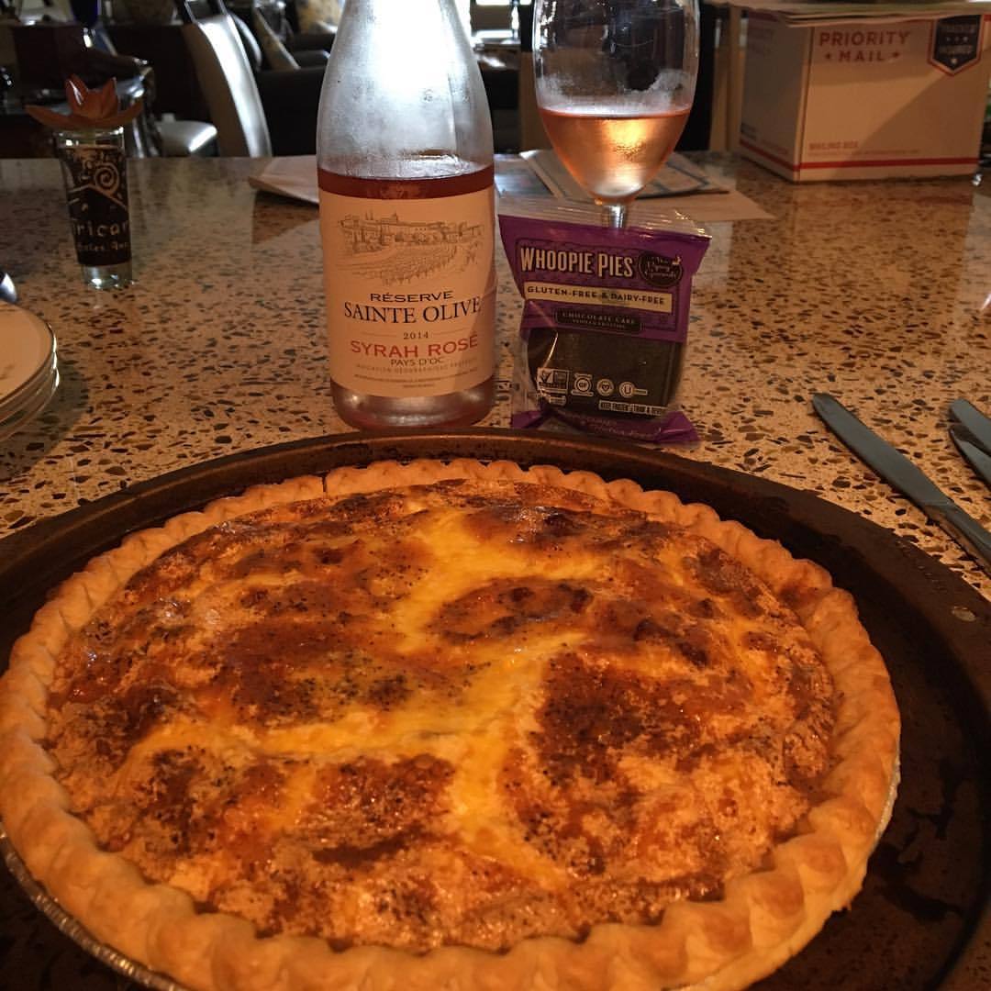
> narrower than 47 mm, the wine bottle label? (Y/N)
N
> What is the Euclidean distance between the wine bottle label @ (409, 285) and the purple snack packaging @ (601, 320), in mm? A rough figure will do. Digits only.
92
> What gripper opening do I need for the purple snack packaging, in mm? A rough figure will do. Digits only.
107
